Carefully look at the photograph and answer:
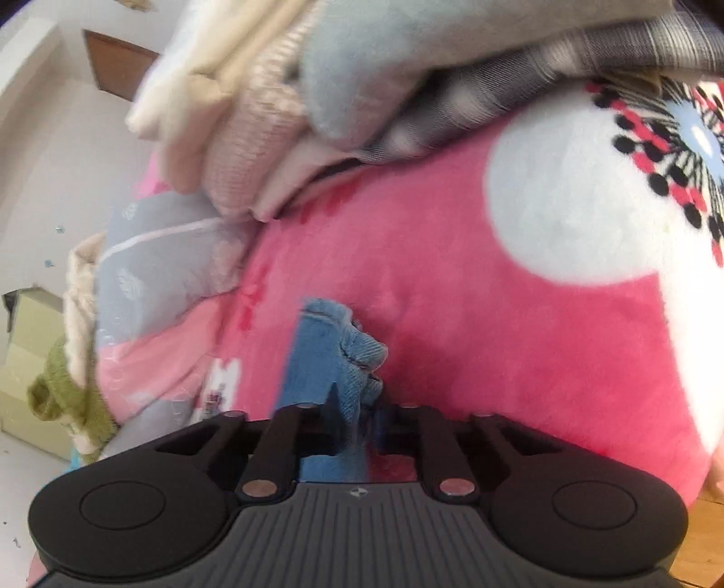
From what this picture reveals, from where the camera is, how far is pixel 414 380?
147 mm

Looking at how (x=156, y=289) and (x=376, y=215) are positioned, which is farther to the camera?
(x=156, y=289)

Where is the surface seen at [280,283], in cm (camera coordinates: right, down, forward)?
(-8.5, -3.0, 37.2)

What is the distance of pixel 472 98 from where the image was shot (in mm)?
133

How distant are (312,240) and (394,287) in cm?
17.1

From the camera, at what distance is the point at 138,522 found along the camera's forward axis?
40 millimetres

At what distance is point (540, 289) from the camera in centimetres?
10.9

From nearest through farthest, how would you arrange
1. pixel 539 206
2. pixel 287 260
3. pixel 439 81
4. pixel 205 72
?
pixel 539 206 < pixel 439 81 < pixel 205 72 < pixel 287 260

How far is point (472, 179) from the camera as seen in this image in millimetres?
158

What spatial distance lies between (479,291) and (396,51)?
11.0cm

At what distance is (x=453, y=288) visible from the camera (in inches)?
5.78

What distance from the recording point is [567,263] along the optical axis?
10.2cm

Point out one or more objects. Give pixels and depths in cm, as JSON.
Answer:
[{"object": "bedspread", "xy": [453, 317], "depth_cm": 14.2}]

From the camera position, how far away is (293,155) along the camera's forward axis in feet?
0.853

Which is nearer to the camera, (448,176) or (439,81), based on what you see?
(439,81)

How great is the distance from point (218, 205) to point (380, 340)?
0.322m

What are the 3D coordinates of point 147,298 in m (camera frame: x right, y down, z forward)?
(-0.322, -0.018, 0.450)

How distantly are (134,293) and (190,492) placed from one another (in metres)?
0.507
